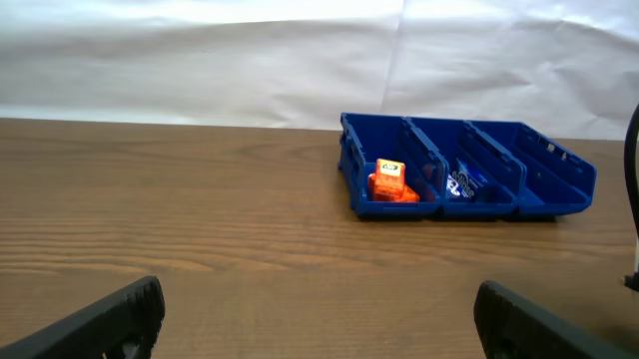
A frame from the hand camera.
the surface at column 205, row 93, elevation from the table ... 6.0cm
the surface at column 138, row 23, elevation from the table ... 16.5cm
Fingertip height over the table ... 16.6cm
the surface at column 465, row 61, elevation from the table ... 14.4cm
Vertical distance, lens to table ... 24.8cm
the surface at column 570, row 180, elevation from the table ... 5.3cm
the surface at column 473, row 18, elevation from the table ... 21.1cm
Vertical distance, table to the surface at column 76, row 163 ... 0.0cm
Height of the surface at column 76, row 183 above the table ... 0.0cm
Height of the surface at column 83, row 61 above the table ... 10.3cm
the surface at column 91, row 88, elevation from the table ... 5.8cm
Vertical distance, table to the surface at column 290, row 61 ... 12.4cm
